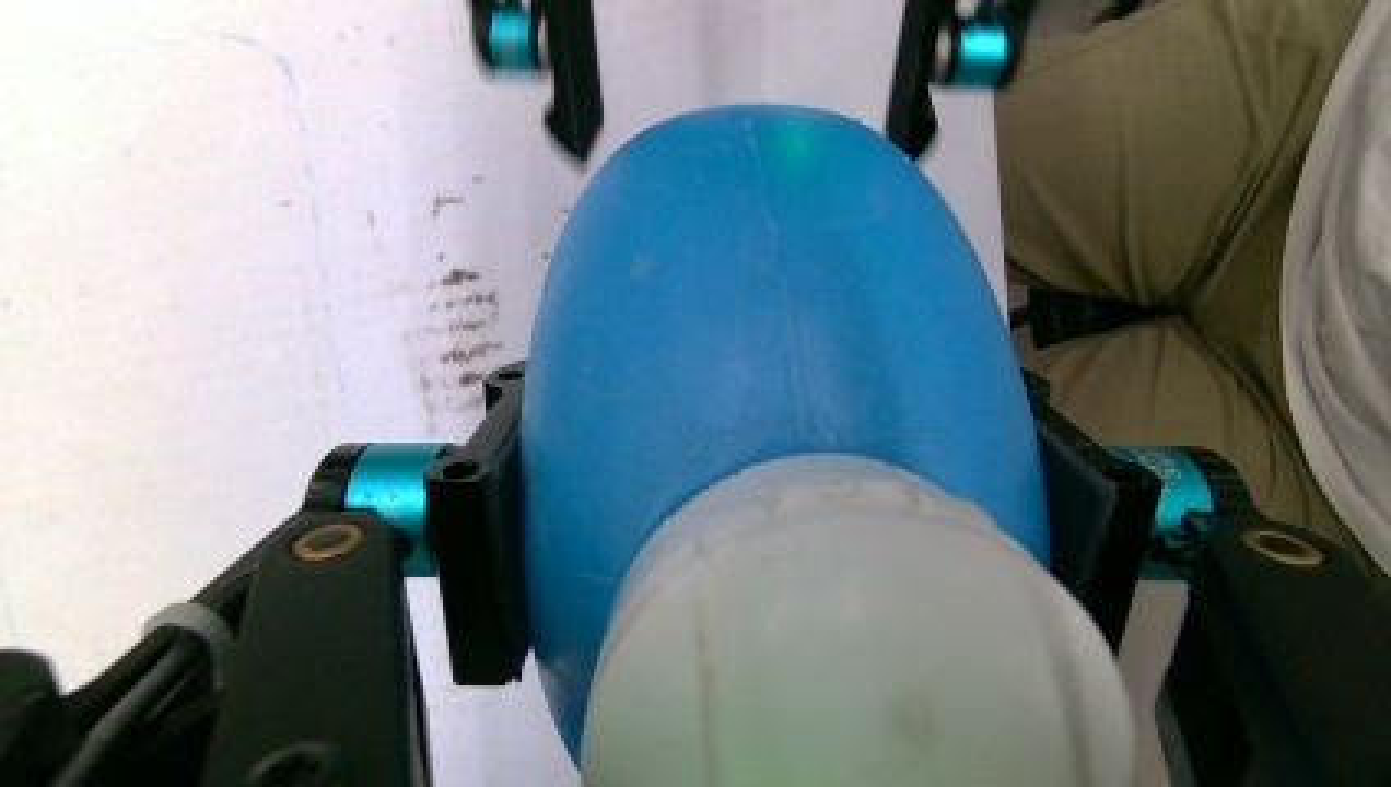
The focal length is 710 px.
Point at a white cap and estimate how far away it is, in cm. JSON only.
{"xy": [854, 641], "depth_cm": 5.5}
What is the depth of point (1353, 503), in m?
0.390
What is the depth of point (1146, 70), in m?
0.396
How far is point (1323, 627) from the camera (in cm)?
6.2
